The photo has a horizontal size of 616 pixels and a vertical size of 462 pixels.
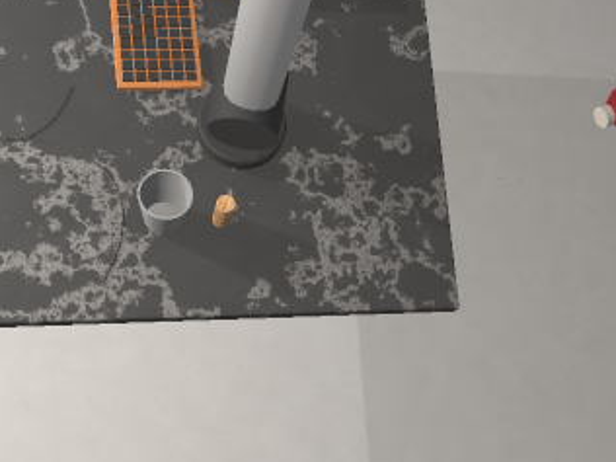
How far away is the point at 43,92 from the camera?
150.1 cm

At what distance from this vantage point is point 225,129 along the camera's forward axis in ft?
4.632

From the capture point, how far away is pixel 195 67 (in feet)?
5.070

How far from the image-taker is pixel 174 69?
1534 millimetres

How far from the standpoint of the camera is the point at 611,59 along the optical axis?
2772 mm

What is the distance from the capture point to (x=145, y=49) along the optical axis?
1538mm

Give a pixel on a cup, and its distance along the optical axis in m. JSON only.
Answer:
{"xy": [164, 199], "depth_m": 1.470}

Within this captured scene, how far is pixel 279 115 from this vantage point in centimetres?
141.2

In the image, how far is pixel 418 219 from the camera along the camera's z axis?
1.550 meters
